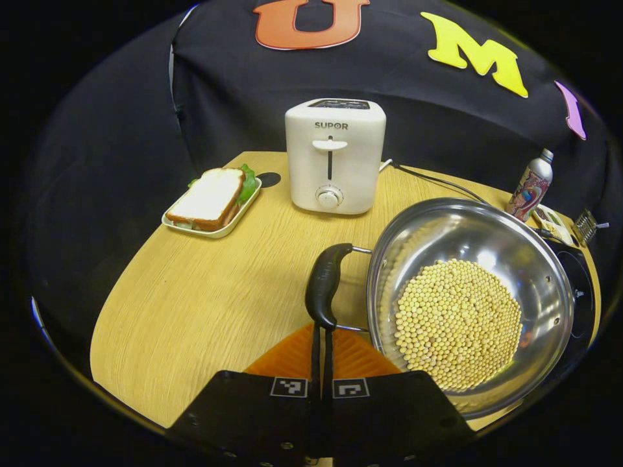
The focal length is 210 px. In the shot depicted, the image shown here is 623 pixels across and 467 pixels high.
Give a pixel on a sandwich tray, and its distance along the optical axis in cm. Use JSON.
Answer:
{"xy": [211, 201], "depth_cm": 25.8}

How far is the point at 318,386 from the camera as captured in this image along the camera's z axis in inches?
2.69

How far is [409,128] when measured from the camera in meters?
0.411

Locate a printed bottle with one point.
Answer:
(531, 185)

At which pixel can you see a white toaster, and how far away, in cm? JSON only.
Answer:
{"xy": [334, 155], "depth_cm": 21.2}

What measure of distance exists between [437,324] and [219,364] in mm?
211

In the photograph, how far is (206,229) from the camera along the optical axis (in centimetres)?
24.9

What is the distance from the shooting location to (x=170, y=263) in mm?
225

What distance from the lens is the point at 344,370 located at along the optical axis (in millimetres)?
80

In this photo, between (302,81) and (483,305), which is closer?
(483,305)

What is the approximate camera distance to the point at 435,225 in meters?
0.198

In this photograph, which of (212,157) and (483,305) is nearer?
(483,305)

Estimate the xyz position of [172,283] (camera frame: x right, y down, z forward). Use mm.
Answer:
(-170, 67, 203)

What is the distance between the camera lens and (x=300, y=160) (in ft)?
0.741

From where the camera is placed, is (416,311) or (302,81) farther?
(302,81)

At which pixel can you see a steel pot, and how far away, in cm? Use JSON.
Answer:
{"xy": [500, 240], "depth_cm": 18.3}

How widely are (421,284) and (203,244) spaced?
269mm

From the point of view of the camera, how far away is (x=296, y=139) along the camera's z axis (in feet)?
0.682

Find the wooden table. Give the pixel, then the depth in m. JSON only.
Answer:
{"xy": [175, 305], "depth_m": 0.182}

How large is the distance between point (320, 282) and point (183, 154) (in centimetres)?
61.0

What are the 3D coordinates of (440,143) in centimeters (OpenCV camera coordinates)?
(32.7, -26.7, 41.0)

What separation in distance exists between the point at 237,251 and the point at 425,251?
21.8 centimetres
